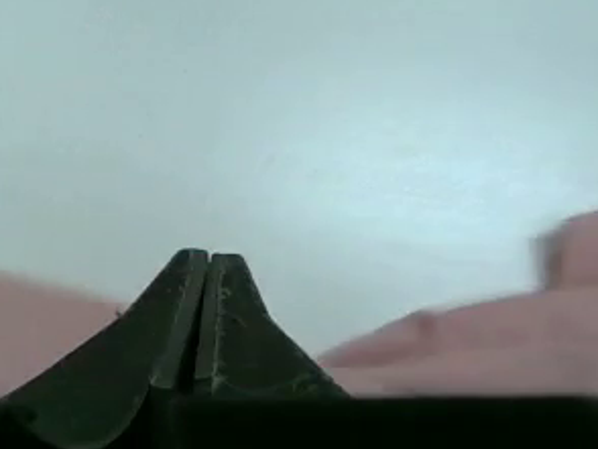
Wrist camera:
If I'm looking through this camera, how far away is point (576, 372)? ~15.1 inches
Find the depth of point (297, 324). ~15.4 inches
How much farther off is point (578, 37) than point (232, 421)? ~14.7 inches
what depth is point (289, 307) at ~15.5 inches
